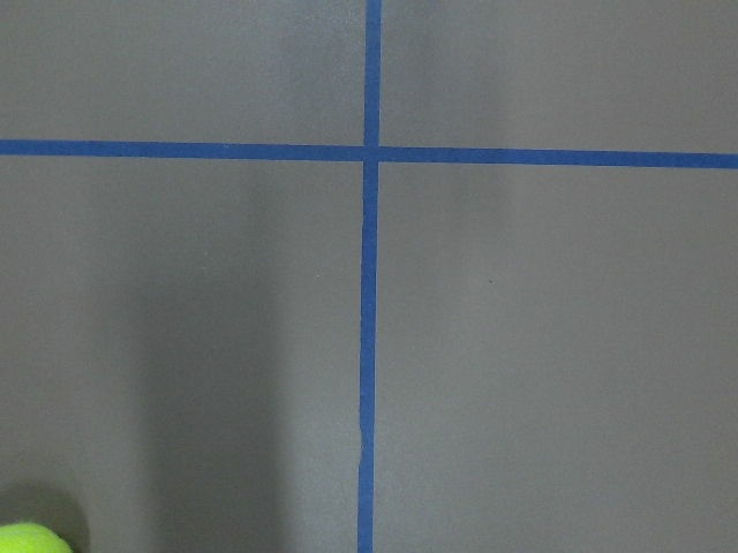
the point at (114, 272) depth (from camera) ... 13.9 inches
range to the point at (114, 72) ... 13.9 inches
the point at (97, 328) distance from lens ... 13.9 inches
